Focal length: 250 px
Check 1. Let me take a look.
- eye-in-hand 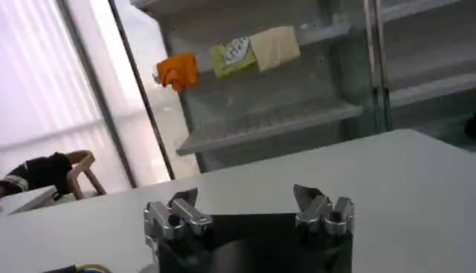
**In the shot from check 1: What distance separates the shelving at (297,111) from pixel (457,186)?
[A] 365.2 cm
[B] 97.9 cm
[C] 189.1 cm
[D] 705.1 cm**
B

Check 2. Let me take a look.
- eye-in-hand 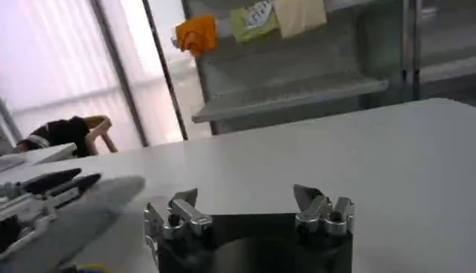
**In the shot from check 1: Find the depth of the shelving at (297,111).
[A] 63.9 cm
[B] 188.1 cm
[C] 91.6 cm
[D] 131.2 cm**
D

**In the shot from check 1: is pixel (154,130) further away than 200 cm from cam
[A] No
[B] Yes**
A

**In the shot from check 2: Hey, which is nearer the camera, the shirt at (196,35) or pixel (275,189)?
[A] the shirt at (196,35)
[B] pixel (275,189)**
B

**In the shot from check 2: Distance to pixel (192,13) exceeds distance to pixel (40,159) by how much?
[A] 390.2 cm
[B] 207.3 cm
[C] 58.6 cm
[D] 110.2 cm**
C

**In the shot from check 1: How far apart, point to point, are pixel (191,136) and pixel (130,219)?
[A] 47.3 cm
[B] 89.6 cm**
B

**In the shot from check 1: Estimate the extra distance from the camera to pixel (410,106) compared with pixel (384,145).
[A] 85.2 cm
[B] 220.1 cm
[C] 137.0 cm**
A

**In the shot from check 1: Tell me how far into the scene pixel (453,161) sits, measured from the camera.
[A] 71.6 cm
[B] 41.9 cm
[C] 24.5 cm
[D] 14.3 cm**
B

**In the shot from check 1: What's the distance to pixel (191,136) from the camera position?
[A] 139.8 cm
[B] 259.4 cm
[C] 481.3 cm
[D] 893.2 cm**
A

